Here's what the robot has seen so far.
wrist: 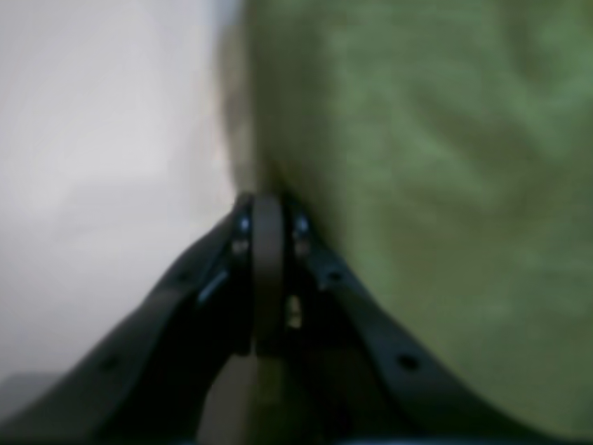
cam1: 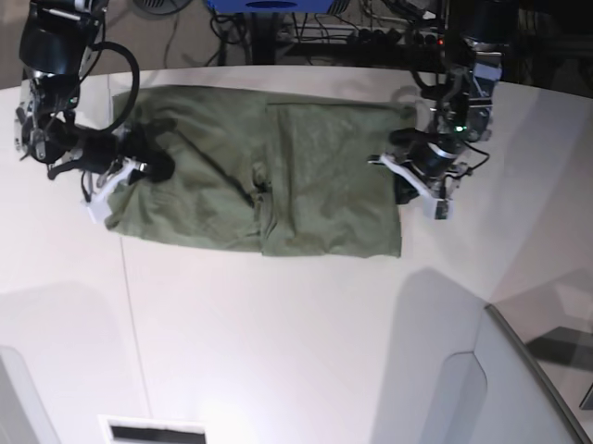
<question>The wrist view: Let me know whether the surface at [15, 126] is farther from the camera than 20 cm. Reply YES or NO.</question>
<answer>NO</answer>
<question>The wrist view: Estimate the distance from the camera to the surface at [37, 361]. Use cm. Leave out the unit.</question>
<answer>9.1</answer>
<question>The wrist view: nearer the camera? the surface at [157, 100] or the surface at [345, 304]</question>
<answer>surface at [345, 304]</answer>
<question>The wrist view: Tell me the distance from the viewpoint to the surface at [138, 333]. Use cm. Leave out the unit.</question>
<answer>6.5</answer>
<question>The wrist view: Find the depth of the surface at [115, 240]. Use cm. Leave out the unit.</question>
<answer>9.8</answer>
